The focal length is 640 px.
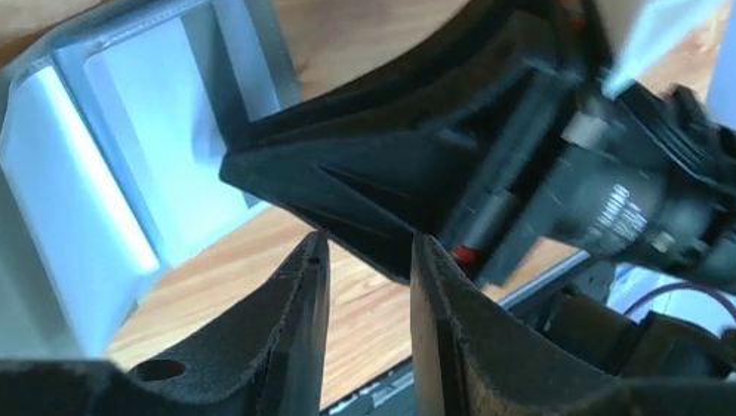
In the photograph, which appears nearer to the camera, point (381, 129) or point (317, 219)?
point (381, 129)

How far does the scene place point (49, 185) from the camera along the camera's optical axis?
0.667 ft

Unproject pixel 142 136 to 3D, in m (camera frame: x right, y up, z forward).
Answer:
(-0.076, 0.024, 0.217)

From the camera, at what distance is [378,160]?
20.9cm

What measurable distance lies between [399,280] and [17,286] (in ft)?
0.430

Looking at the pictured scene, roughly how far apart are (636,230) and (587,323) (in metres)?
0.321

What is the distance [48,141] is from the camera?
197mm

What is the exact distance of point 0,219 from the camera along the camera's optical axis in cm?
20.8

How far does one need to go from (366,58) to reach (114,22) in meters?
0.124

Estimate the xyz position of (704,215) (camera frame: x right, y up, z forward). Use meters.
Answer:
(0.106, -0.002, 0.200)

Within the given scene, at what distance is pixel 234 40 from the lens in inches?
8.95

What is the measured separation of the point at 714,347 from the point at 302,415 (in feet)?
1.428

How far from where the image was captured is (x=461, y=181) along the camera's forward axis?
203 millimetres

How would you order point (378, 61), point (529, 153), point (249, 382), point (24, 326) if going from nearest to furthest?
point (249, 382)
point (529, 153)
point (24, 326)
point (378, 61)

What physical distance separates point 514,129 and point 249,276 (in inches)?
6.31

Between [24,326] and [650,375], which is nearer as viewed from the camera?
[24,326]

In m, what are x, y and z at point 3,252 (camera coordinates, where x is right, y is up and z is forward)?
(-0.120, -0.015, 0.213)

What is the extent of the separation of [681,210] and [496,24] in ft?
0.269

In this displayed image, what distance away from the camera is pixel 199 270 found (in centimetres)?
27.6

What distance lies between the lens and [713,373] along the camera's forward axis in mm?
437

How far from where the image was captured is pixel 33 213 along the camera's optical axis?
203 millimetres

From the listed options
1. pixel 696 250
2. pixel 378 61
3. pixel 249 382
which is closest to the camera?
pixel 249 382

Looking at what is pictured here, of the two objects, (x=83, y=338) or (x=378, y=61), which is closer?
(x=83, y=338)
